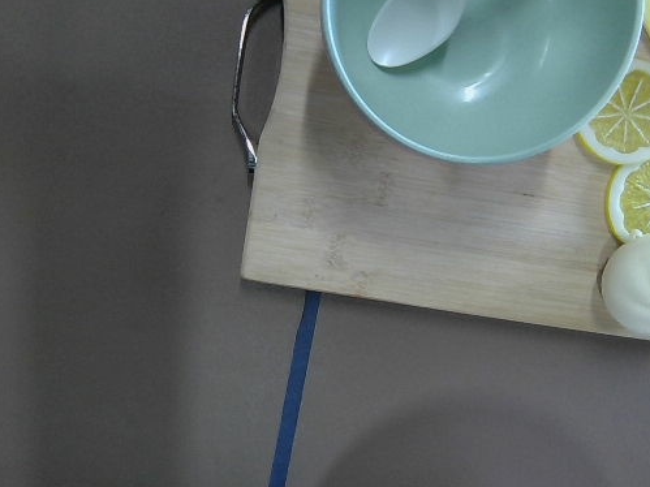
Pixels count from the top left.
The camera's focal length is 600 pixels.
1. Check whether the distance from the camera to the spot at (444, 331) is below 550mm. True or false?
true
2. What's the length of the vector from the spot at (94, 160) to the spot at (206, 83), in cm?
7.5cm
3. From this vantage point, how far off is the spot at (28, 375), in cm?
34.5cm
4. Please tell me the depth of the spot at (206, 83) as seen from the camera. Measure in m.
0.330m
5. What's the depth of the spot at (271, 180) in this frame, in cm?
33.0cm
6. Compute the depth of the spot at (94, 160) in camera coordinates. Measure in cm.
33.2cm
